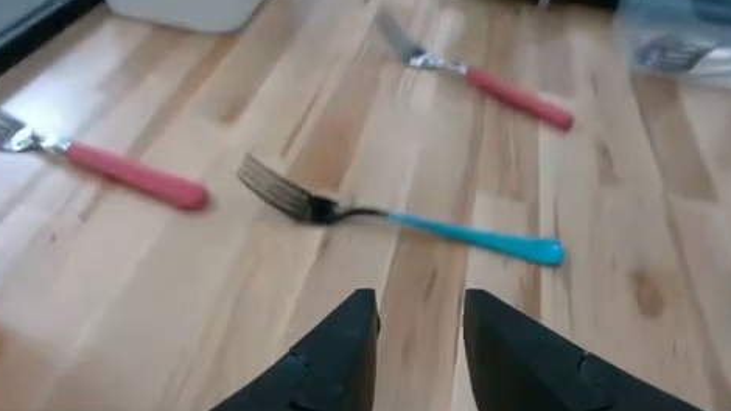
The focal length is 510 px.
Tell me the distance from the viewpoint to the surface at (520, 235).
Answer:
Roughly 0.312 meters.
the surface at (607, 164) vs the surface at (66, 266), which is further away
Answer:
The more distant is the surface at (607, 164).
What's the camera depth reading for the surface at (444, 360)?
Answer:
Estimated at 0.249 meters.
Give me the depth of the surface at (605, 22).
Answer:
Roughly 0.545 meters from the viewpoint.
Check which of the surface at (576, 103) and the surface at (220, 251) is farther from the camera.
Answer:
The surface at (576, 103), it's more distant.
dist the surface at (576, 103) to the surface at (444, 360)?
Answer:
Somewhere around 0.280 meters.
